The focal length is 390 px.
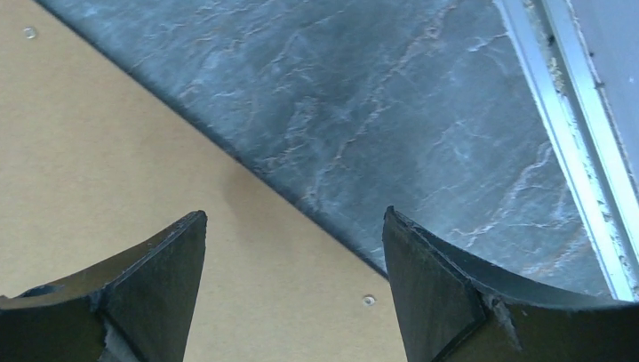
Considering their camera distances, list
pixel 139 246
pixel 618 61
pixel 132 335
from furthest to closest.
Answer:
pixel 618 61
pixel 139 246
pixel 132 335

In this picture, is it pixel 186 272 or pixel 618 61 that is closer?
pixel 186 272

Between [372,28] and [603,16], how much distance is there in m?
0.083

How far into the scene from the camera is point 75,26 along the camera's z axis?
0.158 meters

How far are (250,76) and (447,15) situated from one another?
8.3cm

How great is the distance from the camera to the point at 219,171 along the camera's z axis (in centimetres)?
16.6

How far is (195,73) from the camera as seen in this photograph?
16.1 centimetres

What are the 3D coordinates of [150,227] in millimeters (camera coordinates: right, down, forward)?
(-78, 21, 173)

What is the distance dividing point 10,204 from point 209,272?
0.101 m

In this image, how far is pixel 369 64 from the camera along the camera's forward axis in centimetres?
15.9

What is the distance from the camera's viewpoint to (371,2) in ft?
0.504

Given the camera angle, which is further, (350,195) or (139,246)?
(350,195)

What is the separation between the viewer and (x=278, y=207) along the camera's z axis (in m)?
0.168

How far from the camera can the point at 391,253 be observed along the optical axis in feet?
0.446

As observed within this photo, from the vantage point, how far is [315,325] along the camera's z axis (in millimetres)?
181

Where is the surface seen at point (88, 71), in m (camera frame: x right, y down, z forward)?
(-0.100, -0.047, 0.159)

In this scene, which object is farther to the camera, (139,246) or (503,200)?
(503,200)

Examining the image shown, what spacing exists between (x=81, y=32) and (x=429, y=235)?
0.163 meters

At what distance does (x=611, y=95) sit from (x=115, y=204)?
0.697 ft

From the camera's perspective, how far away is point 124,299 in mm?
77

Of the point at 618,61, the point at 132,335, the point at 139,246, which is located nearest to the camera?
the point at 132,335

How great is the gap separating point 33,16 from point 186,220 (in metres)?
0.116

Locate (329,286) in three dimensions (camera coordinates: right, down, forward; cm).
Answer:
(0.4, 4.8, 17.6)
